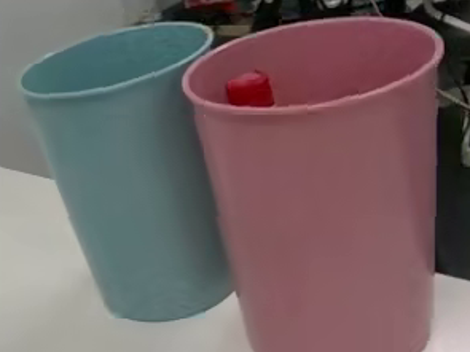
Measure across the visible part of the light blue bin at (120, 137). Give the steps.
True size ≈ 26.2 cm
Opposite edges: (114, 32), (136, 318)
Apparent size = sqrt((136 - 114)^2 + (318 - 32)^2) = 287 px
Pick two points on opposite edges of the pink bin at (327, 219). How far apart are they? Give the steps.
True size ≈ 14.0 cm
Opposite edges: (217, 200), (434, 200)
Apparent size = 434 - 217 = 217 px
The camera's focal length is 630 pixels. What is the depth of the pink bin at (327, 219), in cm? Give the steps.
Depth = focal length * true size / apparent size = 630 * 14.0 / 217 = 40.6 cm
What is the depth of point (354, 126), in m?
0.34
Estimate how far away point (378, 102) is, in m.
0.34
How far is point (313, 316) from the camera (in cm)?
41.9
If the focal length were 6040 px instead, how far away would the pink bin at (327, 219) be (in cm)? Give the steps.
Depth = focal length * true size / apparent size = 6040 * 14.0 / 217 = 389.7 cm
